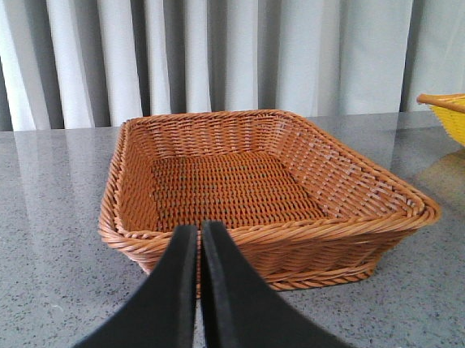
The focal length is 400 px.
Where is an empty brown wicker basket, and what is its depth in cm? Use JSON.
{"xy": [270, 237], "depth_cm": 24.9}
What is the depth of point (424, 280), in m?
0.310
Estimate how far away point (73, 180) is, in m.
0.506
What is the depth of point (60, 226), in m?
0.396
